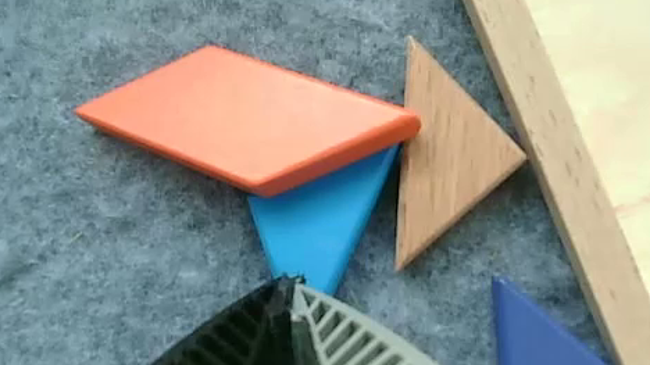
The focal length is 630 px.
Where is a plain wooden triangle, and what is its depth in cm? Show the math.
Position in the image: (460, 156)
Opposite edges: (404, 153), (524, 160)
Size in the image = sqrt((524 - 404)^2 + (160 - 153)^2) = 120 px
Real size: about 2.2 cm
Depth = focal length * real size / size in the image = 630 * 2.2 / 120 = 11.6 cm
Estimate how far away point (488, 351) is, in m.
0.126
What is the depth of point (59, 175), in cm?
14.2
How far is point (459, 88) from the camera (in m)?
0.120
